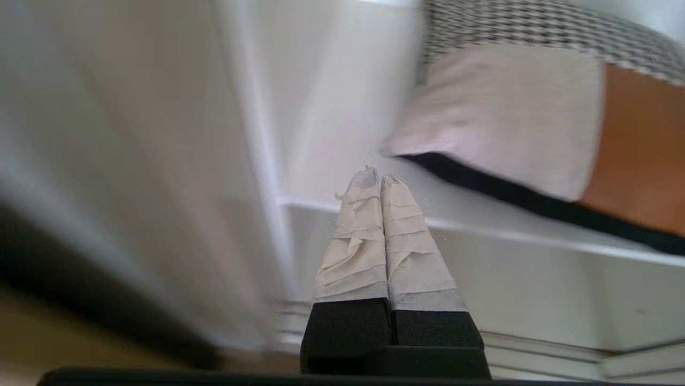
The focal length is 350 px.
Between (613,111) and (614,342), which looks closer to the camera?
(613,111)

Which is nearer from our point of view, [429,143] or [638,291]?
[429,143]

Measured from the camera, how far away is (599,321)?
32.52 inches

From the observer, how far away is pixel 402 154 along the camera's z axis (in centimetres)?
42.4

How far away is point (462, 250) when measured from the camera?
0.895 metres

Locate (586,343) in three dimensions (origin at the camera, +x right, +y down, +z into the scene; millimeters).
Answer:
(566, 342, 810)

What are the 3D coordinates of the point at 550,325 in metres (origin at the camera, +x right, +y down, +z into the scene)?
(0.490, 0.305, 0.824)

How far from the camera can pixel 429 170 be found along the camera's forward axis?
0.427 meters

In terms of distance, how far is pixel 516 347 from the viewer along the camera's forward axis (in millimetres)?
801

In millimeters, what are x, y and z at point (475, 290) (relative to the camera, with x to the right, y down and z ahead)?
(319, 227, 848)

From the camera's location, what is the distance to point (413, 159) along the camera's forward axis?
1.407ft

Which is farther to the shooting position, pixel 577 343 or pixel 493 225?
pixel 577 343

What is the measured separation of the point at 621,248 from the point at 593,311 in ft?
1.811

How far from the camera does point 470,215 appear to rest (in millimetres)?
407

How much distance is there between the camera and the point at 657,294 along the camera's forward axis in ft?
2.332

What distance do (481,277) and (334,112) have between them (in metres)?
0.627

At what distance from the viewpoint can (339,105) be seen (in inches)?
18.00

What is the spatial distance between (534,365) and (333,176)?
70.7cm

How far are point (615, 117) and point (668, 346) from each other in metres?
0.524

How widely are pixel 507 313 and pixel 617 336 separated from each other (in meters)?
0.237

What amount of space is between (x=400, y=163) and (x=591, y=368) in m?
0.749
